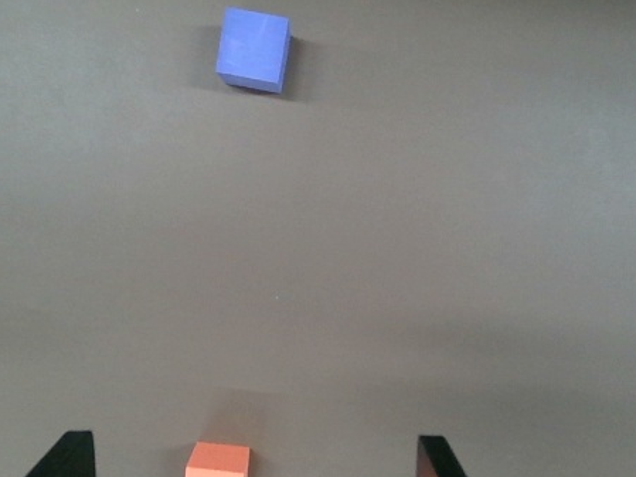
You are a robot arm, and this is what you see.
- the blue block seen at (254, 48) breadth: 2.5 inches
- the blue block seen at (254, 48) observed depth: 20.1 inches
